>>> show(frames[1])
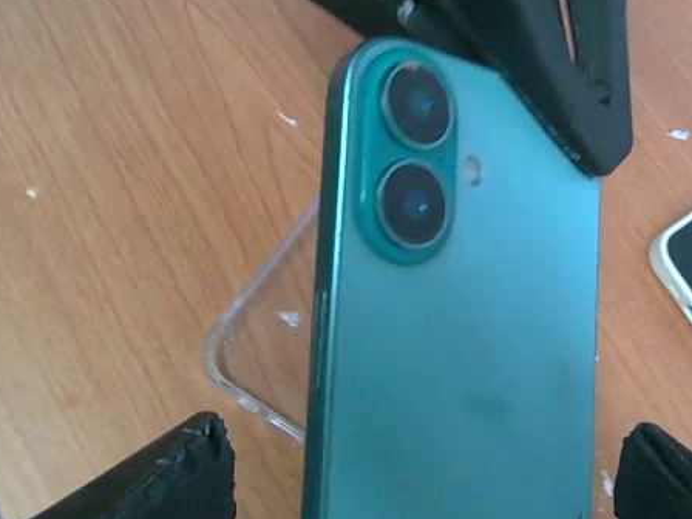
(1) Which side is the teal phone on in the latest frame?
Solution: Right
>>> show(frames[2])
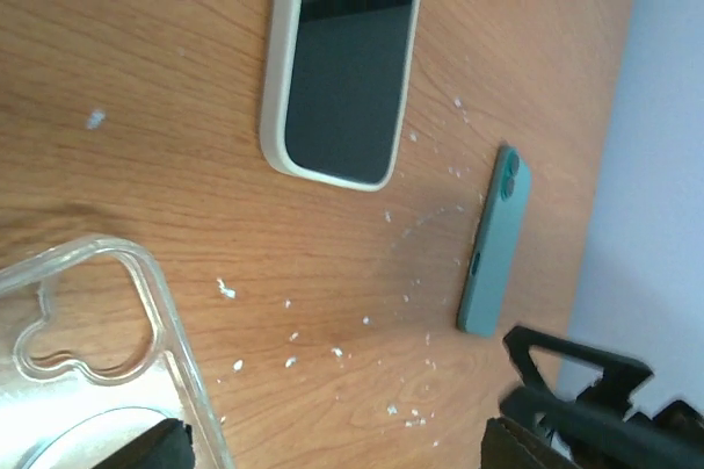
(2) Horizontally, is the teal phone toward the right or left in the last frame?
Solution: Right
